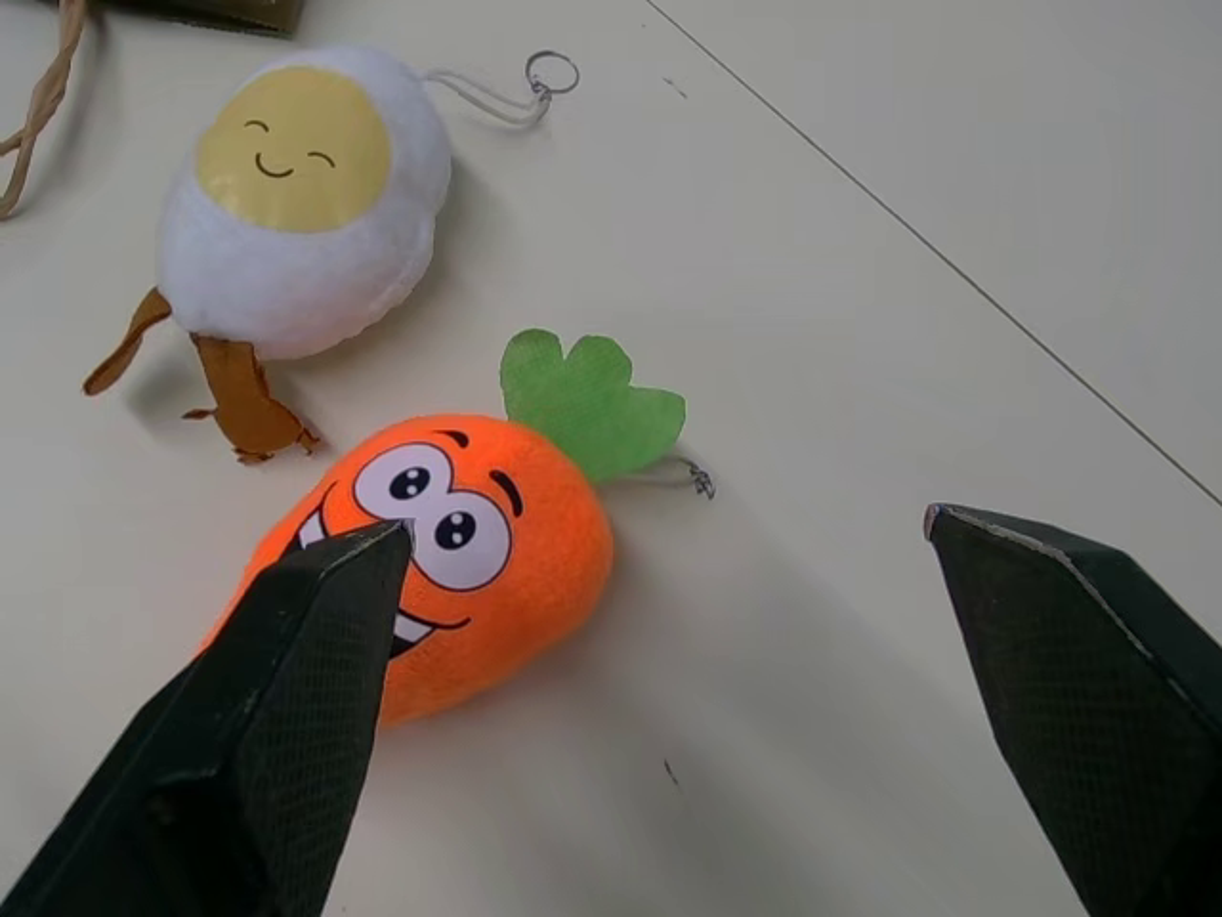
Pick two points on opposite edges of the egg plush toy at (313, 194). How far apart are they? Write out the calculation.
Real span ≈ 11.0 cm
Edges: (214, 419), (376, 52)
Span in the image = √((376 - 214)² + (419 - 52)²) = 401 px
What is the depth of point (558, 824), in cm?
17.1
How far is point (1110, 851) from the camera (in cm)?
6.7
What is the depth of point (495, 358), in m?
0.22
